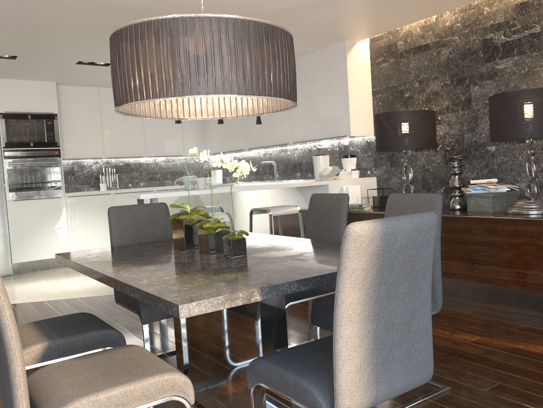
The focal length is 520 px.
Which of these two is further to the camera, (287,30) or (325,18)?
(325,18)

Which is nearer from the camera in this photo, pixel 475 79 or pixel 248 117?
pixel 475 79

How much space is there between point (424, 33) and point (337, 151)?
1.82 meters

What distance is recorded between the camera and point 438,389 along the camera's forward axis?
248cm

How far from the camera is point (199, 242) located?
2.49 m

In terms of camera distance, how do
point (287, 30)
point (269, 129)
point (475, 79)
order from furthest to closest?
point (269, 129) → point (475, 79) → point (287, 30)

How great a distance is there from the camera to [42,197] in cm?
729

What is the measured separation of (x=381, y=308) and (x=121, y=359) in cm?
97

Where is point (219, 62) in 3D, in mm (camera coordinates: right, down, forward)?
(-196, -535, 2017)

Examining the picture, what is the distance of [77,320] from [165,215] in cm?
104

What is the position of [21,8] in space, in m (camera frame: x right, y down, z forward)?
(-1.93, -1.52, 4.28)

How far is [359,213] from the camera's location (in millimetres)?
5145

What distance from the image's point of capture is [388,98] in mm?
5621

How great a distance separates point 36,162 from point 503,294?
598cm

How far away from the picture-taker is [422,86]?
520cm

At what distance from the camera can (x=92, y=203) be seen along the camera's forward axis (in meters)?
7.62

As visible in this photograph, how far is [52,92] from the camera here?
24.0 ft

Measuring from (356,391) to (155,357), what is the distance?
2.66 ft

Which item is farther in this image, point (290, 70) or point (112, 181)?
point (112, 181)

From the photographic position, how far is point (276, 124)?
6.89 m

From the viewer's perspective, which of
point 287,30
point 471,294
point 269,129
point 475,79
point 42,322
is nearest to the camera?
point 287,30

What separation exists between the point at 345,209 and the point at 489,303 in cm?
171

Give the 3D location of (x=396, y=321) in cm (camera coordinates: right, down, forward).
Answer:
(37, 35, 152)
